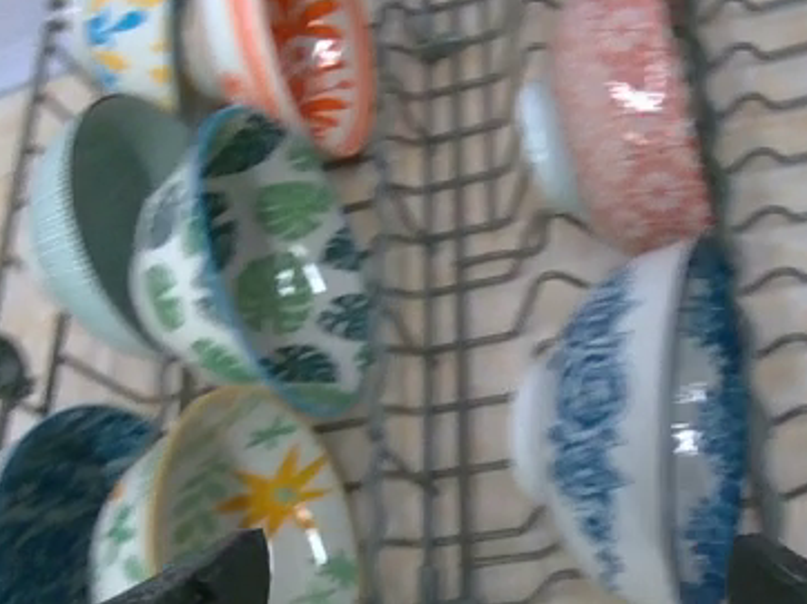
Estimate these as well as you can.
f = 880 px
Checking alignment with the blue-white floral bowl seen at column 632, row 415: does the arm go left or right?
right
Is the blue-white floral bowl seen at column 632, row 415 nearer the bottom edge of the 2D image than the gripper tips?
no
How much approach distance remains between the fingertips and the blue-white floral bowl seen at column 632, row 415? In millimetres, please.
61
